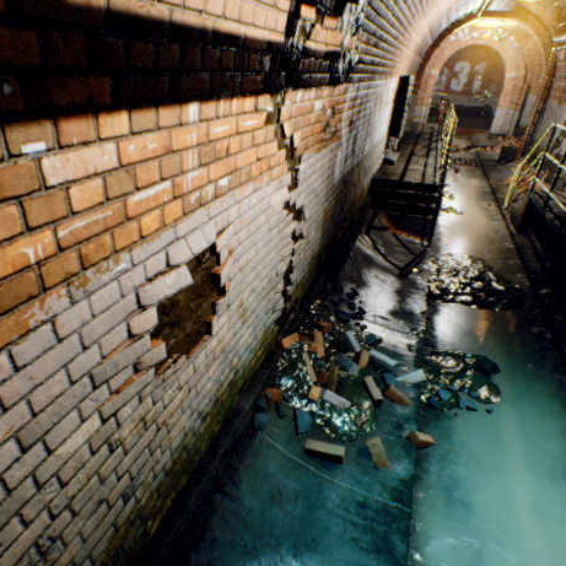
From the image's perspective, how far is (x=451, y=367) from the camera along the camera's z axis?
463 centimetres

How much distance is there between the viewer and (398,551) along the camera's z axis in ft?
8.52

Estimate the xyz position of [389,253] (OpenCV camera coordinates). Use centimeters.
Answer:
(193, -49, 730)

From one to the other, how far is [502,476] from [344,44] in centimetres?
397

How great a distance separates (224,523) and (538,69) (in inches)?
928

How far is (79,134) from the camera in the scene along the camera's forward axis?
1152 mm

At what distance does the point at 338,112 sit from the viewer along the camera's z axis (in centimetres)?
437

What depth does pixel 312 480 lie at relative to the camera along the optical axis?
296 centimetres

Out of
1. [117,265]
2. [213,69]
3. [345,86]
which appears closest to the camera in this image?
[117,265]

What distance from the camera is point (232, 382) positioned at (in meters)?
2.87

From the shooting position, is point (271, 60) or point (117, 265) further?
point (271, 60)

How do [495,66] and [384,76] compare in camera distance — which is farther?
[495,66]

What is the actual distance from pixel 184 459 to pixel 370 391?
212cm

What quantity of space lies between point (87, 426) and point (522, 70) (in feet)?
77.9

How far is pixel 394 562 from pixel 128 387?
2254 millimetres

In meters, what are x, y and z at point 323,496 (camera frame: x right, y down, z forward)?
(0.31, 1.65, 2.88)

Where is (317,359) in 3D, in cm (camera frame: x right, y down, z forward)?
(34, 77, 385)

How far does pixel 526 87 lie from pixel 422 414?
69.8 feet

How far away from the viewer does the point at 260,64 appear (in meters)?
2.21

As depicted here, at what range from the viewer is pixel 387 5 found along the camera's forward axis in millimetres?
4746

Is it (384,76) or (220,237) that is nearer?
(220,237)

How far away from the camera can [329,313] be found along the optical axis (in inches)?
185

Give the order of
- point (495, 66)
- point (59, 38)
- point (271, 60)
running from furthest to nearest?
point (495, 66) > point (271, 60) > point (59, 38)
